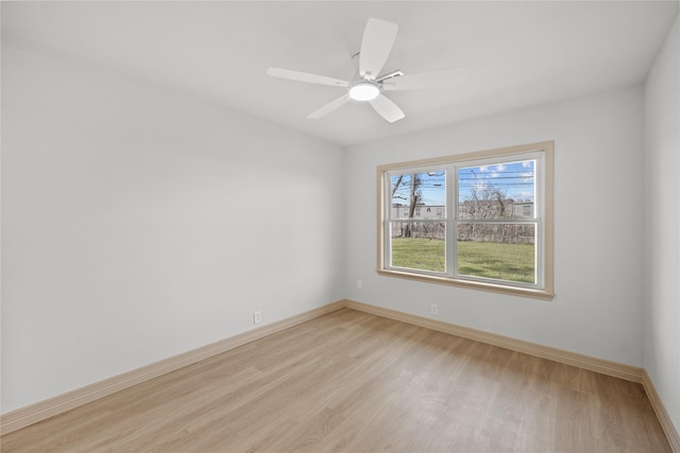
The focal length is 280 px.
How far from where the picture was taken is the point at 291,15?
62.5 inches

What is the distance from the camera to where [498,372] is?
8.00ft

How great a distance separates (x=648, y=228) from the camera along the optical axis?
218 cm

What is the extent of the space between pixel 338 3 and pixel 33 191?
2.29 meters

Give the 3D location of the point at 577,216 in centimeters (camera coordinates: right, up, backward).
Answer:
(221, 9, -257)

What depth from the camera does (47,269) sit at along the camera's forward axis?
1.89 meters

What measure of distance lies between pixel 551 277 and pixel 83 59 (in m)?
4.36

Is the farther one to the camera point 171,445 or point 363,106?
point 363,106

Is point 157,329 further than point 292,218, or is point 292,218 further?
point 292,218

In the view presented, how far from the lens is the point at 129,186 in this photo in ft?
7.35

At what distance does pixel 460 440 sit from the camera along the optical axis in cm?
168

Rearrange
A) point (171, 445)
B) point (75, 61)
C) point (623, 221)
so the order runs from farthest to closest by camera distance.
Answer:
point (623, 221) > point (75, 61) > point (171, 445)

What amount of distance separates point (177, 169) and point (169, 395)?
73.7 inches

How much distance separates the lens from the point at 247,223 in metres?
3.07

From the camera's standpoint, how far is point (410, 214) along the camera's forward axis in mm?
3887

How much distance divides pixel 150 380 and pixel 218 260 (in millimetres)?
1126

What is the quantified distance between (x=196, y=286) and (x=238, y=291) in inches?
17.9

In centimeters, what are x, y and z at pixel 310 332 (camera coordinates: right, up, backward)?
(-35, -128, -333)

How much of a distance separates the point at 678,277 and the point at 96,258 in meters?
3.84

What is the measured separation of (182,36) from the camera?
1778 mm

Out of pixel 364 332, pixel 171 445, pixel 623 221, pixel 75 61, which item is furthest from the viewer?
pixel 364 332

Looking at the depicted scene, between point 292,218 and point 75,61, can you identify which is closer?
point 75,61

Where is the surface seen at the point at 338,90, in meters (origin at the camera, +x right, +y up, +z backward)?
(-0.01, 1.26, -2.55)
